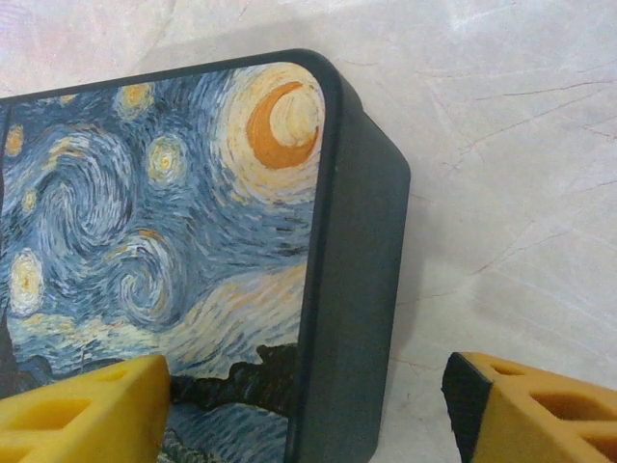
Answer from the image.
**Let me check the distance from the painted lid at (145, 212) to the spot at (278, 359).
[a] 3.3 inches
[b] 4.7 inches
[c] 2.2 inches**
c

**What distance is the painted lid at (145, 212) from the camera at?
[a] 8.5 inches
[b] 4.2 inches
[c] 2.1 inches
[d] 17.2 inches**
b

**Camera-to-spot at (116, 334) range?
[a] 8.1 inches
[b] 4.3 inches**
b

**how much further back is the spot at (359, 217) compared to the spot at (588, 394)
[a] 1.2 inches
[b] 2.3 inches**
a

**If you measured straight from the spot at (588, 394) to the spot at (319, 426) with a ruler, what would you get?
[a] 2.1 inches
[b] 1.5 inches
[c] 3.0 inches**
a

